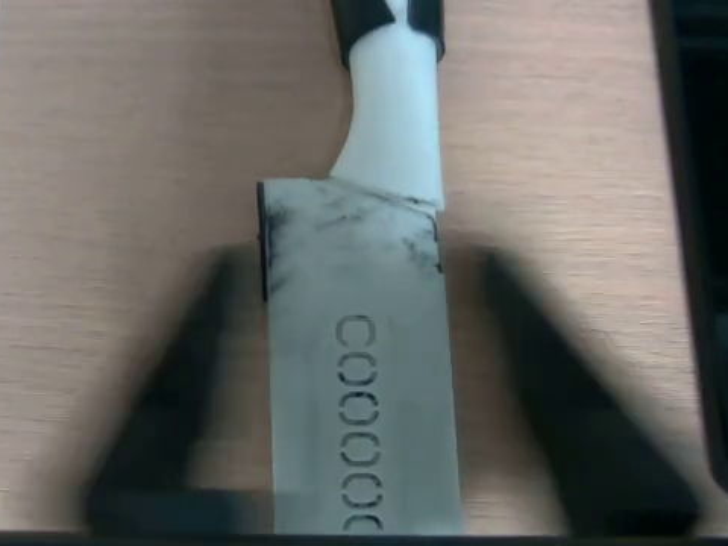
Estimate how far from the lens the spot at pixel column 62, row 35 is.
Roughly 16.4 cm.
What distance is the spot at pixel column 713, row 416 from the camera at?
15.3 cm.
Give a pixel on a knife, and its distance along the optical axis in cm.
column 355, row 379, 11.9 cm
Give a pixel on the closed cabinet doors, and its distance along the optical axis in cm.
I can't find the closed cabinet doors in this picture.
